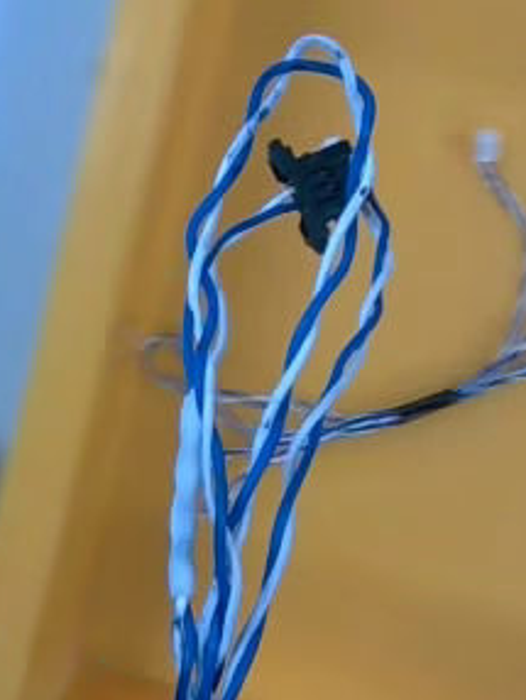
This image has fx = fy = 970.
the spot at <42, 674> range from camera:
24.6 centimetres
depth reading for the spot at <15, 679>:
23.0 centimetres
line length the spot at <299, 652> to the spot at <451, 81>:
17.4 centimetres
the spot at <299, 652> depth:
29.5 centimetres
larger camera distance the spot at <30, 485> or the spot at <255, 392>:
the spot at <255, 392>
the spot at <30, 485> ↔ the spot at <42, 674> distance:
5.6 centimetres
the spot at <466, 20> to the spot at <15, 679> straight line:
21.4 centimetres
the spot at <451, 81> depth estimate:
27.8 centimetres
